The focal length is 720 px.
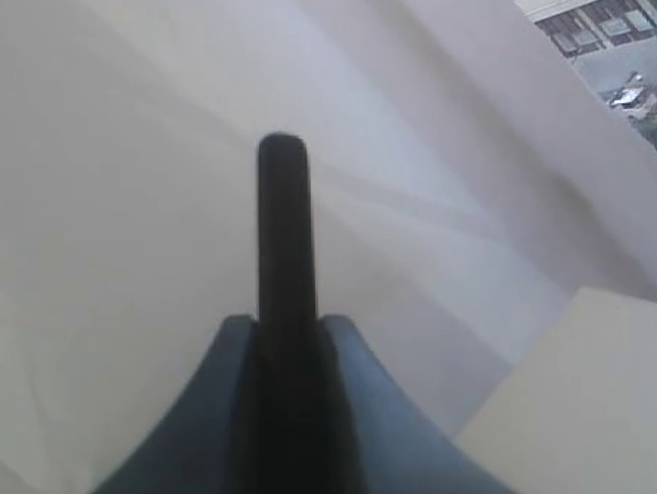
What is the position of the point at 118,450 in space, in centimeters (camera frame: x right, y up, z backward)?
(-12.7, -12.2, -44.6)

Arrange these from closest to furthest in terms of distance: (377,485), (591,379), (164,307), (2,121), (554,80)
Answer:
1. (377,485)
2. (591,379)
3. (2,121)
4. (164,307)
5. (554,80)

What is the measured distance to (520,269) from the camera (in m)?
0.490

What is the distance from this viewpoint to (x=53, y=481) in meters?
0.440

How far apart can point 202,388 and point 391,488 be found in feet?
0.102

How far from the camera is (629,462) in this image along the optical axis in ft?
1.048

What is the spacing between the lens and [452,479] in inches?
2.95

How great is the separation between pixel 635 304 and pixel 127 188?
28.4 cm

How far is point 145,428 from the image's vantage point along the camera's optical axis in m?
0.448

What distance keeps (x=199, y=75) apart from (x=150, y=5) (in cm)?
5.0

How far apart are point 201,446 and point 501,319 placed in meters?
0.430

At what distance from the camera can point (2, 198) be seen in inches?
16.14

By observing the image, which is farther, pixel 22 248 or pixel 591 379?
pixel 22 248

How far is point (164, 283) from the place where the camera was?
0.439 metres

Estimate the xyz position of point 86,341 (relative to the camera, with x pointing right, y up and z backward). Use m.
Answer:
(-0.145, -0.056, -0.432)

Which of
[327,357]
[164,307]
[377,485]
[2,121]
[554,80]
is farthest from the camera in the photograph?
[554,80]

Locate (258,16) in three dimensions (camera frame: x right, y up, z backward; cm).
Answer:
(-4.2, 14.0, -43.1)

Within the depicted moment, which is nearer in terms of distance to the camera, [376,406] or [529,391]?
[376,406]

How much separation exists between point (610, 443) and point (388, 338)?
167 mm

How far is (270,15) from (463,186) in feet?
0.539

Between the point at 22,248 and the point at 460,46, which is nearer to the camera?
the point at 22,248

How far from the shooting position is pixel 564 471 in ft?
1.123

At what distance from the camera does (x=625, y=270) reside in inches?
19.98
